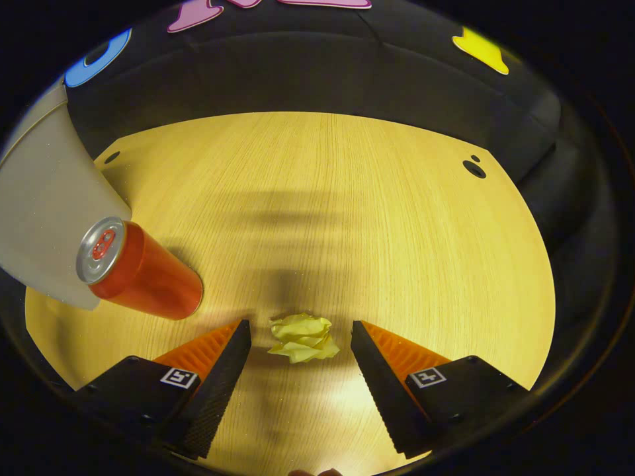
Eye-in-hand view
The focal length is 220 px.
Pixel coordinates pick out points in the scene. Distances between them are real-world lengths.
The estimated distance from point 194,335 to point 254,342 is 0.05 metres.
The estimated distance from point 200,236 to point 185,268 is 0.06 metres.
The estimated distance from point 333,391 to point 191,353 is 0.12 metres.
